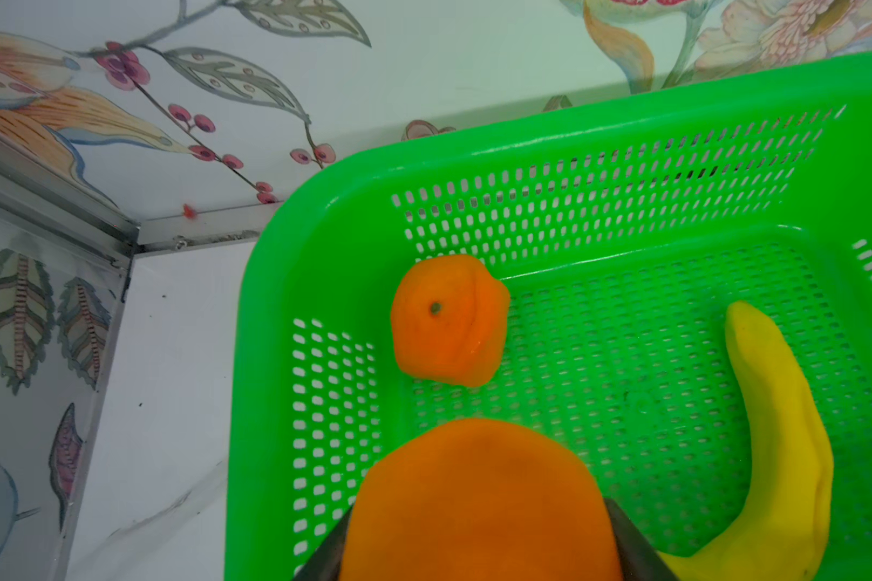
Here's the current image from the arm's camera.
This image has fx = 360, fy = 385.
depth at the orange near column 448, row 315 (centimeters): 19.6
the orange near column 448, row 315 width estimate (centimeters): 6.4
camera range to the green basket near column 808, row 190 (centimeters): 23.1
